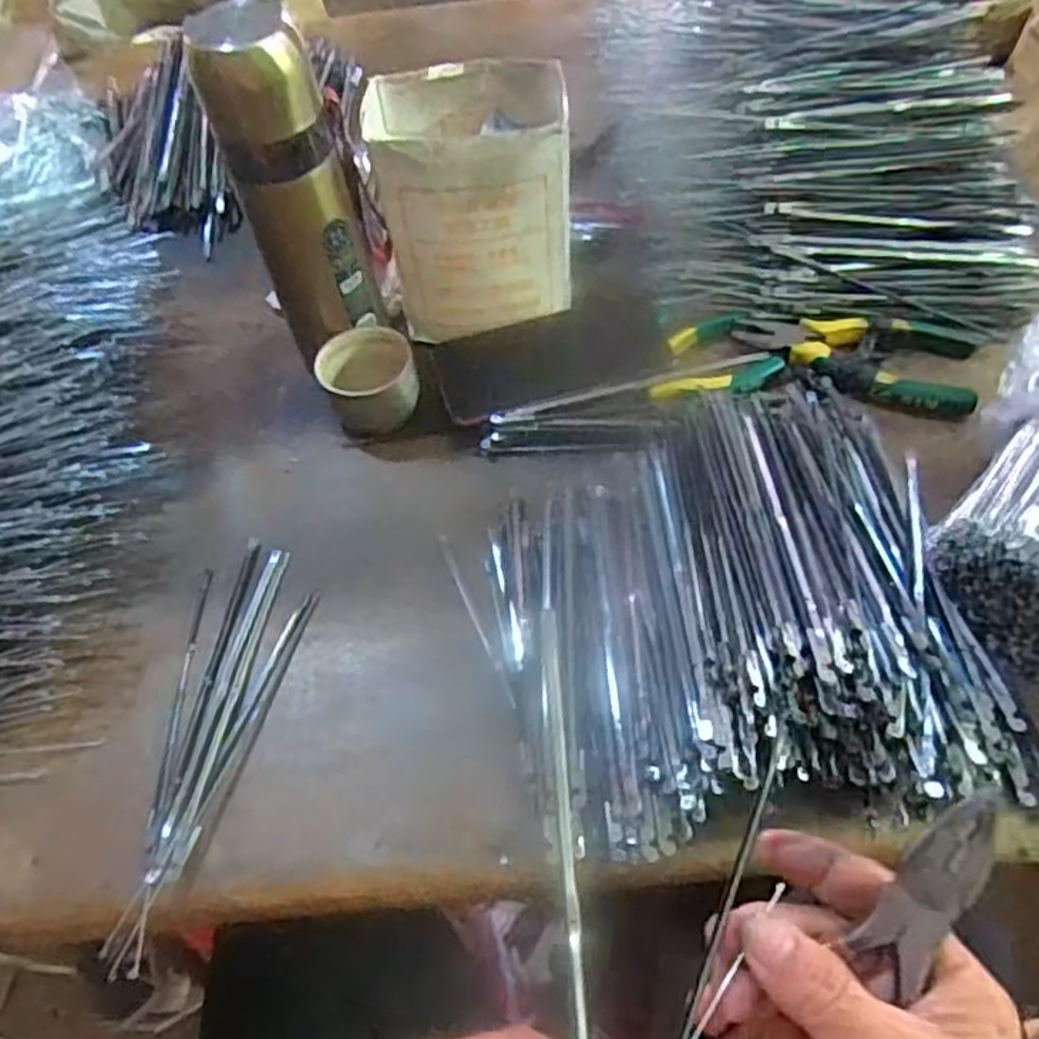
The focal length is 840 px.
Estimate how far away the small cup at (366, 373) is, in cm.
57.4
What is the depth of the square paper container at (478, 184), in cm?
56.3
